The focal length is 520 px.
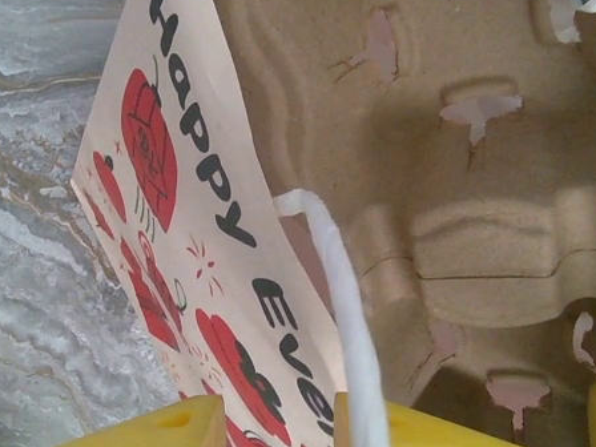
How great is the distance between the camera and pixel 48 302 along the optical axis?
1.059 ft

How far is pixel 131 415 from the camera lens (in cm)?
33.5

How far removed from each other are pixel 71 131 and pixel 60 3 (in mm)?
93

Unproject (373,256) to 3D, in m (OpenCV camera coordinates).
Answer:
(0.021, 0.009, 0.146)

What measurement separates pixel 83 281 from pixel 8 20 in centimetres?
18.2

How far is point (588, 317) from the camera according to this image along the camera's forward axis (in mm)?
159

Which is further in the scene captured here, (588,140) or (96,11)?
(96,11)

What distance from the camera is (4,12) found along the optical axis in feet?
1.11

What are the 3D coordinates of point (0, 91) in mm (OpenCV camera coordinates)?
(-194, -87, 329)

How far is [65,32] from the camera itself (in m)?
0.35

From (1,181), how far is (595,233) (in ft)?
1.07

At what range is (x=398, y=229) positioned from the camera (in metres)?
0.14

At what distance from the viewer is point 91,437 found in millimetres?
72

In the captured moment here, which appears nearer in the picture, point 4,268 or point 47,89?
point 4,268

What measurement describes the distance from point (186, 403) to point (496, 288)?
83 mm

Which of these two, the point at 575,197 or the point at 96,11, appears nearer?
the point at 575,197

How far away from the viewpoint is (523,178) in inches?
5.01
